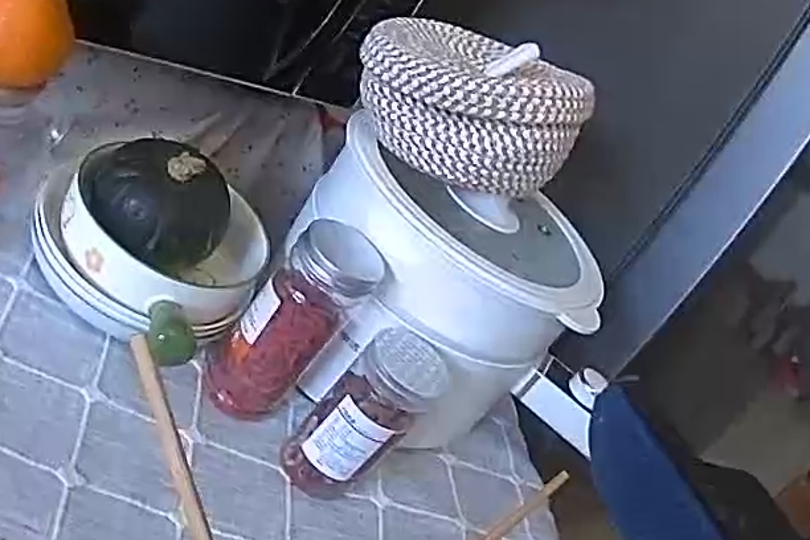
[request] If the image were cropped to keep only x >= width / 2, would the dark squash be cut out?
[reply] Yes
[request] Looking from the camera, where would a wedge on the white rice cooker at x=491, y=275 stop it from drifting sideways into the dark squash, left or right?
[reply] Left
